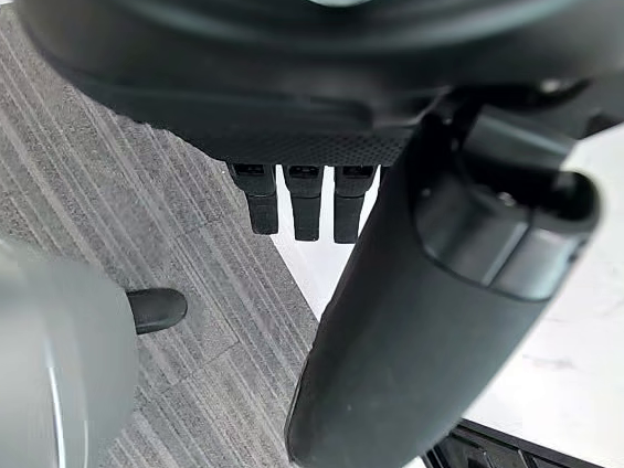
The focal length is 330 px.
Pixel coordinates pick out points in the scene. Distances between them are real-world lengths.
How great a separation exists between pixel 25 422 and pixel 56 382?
1.7cm

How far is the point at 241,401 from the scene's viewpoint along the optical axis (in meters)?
0.582

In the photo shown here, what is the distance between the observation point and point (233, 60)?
47mm

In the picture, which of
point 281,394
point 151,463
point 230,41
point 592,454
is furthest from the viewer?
point 281,394

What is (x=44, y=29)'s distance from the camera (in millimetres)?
49

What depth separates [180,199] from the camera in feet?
2.016

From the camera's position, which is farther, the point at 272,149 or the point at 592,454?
the point at 592,454

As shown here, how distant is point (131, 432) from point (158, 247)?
299 mm

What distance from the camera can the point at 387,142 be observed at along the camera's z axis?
0.257 feet

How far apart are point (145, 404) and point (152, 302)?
167 mm

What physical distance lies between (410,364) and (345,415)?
1.8 cm

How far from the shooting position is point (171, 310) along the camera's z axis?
548mm

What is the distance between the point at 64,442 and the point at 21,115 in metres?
0.605

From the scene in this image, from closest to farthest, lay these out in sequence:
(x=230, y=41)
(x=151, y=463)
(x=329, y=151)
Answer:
1. (x=230, y=41)
2. (x=329, y=151)
3. (x=151, y=463)

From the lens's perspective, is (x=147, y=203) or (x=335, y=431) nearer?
(x=335, y=431)

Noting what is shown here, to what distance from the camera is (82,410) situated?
5.72 inches

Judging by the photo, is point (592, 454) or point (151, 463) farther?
point (151, 463)

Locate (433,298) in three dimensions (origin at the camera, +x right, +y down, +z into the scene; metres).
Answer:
(0.017, 0.009, 0.045)

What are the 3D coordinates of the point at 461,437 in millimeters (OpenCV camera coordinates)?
(211, 288, 437)

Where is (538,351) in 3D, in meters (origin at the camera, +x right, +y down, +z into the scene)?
(0.198, 0.103, 0.274)

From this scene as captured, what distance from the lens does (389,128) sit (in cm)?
6.3

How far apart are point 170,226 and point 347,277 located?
59.9 cm

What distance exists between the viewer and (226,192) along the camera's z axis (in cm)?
65.2
